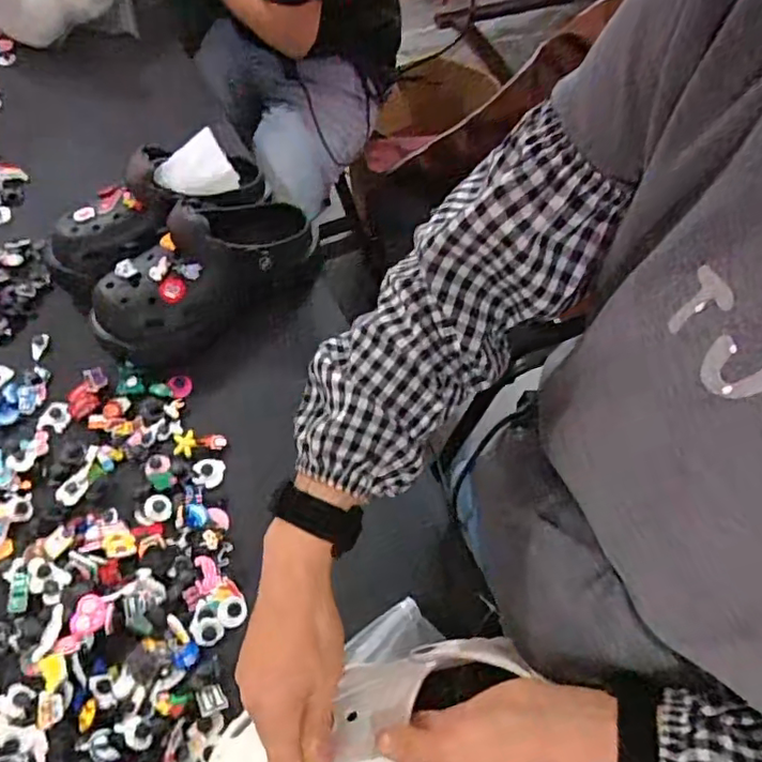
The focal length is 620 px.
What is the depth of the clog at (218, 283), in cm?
64.8
